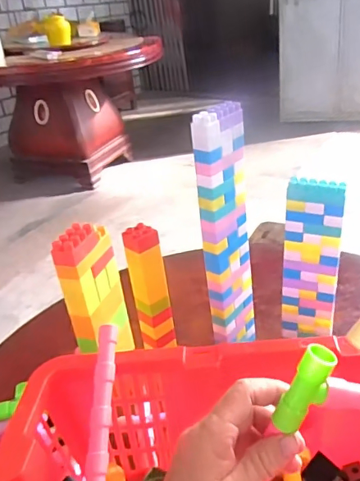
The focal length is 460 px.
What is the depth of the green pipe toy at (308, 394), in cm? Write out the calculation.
Edge pixels: (328, 348), (284, 434)
Physical size: about 5.9 cm
Size in pixels = sqrt((328 - 284)^2 + (434 - 348)^2) = 97 px
Depth = focal length * physical size / size in pixels = 460 * 5.9 / 97 = 28.0 cm
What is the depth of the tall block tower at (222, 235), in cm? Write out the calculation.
Edge pixels: (215, 105), (230, 342)
Physical size: about 30.8 cm
Size in pixels = sqrt((230 - 215)^2 + (342 - 105)^2) = 237 px
Depth = focal length * physical size / size in pixels = 460 * 30.8 / 237 = 59.8 cm
